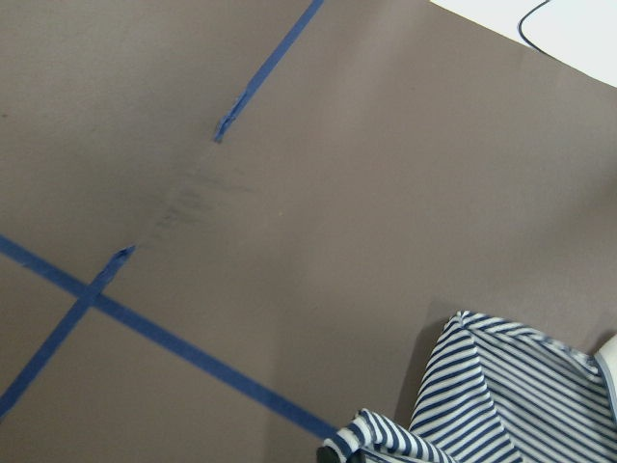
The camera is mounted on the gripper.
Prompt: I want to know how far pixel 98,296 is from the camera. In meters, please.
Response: roughly 0.297 m

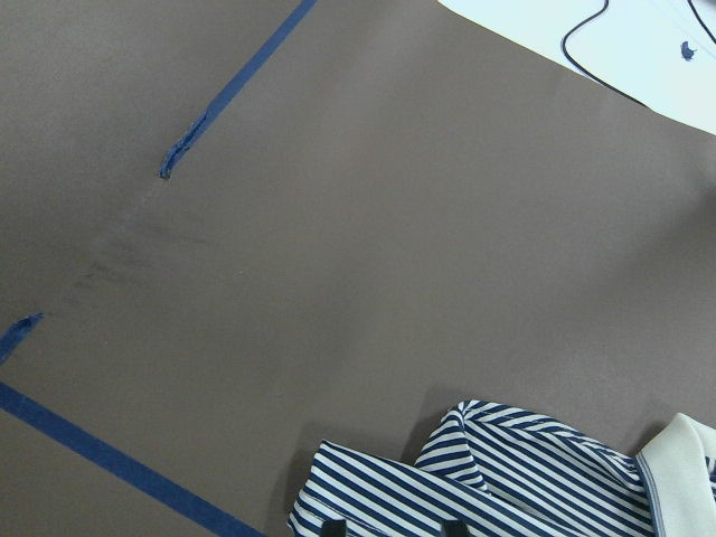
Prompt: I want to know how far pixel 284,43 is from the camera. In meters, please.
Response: roughly 0.382 m

